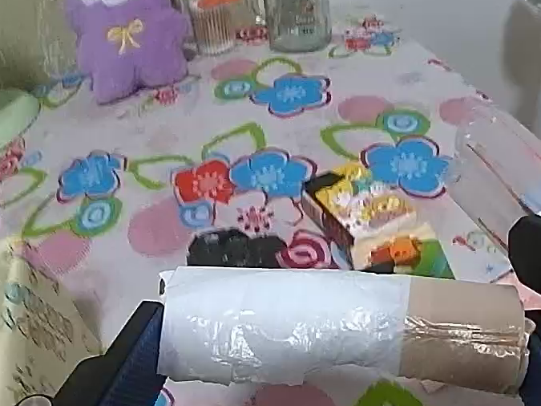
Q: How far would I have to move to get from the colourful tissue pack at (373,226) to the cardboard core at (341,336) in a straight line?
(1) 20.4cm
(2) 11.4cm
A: (1)
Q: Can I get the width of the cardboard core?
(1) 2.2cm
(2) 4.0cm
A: (1)
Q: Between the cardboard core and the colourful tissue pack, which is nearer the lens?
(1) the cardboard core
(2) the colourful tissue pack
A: (1)
